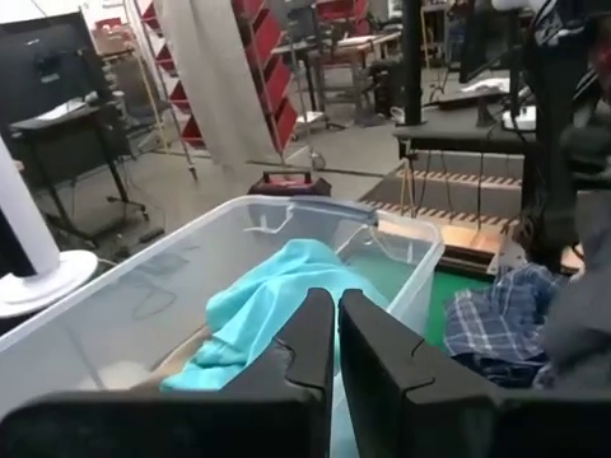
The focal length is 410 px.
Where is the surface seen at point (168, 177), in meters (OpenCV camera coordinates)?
(-1.444, -0.542, 4.317)

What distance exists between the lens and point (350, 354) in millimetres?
86

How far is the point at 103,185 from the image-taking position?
13.684 feet

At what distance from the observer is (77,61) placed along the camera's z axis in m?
2.844

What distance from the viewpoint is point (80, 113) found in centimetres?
286.1

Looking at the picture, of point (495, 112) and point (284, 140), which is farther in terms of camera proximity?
point (284, 140)

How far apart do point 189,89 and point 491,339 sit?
3.516m

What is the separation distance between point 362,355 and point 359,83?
542.5cm

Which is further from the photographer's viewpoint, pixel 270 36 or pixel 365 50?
pixel 365 50

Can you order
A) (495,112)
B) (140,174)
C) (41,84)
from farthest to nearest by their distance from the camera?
(140,174)
(41,84)
(495,112)

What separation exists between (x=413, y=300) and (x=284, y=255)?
180 mm

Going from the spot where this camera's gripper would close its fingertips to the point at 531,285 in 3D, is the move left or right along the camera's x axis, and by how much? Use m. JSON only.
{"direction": "right", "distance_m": 0.325}

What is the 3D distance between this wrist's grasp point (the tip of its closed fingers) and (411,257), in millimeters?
389

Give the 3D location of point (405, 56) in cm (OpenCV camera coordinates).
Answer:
(27.8, -48.1, 115.8)

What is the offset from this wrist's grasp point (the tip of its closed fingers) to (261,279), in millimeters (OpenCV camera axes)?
(-60, 39, 371)

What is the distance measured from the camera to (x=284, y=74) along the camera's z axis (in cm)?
346.6

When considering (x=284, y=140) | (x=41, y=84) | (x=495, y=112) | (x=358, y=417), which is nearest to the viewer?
(x=358, y=417)

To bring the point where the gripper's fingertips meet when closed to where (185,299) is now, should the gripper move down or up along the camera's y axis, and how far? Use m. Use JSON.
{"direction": "down", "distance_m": 0.076}

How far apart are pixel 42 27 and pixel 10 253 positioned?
6.692 ft

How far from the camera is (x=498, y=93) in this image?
1210 millimetres

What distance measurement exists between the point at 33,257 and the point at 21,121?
1.926m

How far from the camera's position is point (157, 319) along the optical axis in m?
0.525

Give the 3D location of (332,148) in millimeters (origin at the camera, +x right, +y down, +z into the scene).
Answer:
(282, -845, 4340)

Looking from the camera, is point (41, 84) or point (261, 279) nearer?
point (261, 279)

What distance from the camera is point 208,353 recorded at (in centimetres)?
44.4

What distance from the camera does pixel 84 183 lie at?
4.240m

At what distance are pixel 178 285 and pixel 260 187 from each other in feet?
7.073
